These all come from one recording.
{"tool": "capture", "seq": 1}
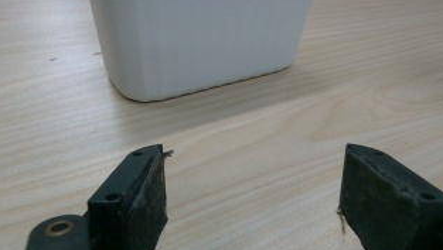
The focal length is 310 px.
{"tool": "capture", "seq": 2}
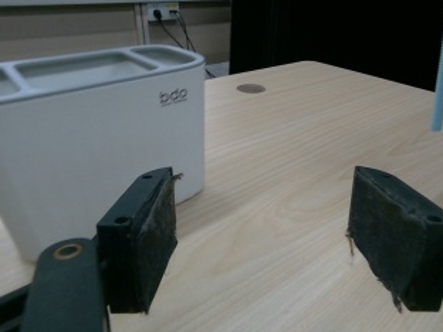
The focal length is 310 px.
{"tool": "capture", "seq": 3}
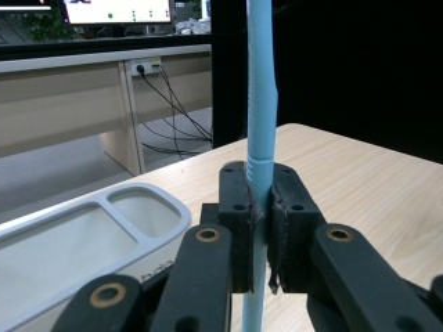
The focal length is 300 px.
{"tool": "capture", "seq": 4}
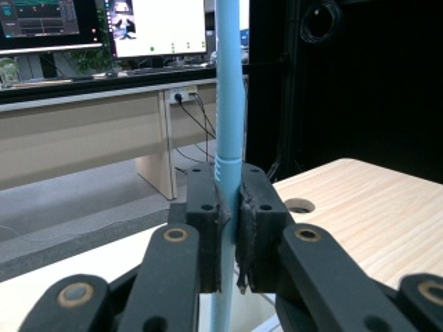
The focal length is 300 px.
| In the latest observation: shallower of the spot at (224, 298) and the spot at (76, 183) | spot at (224, 298) |
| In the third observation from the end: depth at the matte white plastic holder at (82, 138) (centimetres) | 17.7 |
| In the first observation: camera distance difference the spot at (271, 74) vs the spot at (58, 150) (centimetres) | 7.9 |
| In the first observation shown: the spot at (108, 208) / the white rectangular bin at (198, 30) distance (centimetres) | 13.5 |
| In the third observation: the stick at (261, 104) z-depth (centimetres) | 8.3 |
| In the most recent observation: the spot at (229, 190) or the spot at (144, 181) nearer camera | spot at (229, 190) |
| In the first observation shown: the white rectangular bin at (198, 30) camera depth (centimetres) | 17.9 |
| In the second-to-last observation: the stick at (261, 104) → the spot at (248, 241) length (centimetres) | 3.8 |
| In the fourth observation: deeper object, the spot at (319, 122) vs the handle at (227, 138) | spot at (319, 122) |
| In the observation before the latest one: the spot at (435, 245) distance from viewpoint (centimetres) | 31.8 |
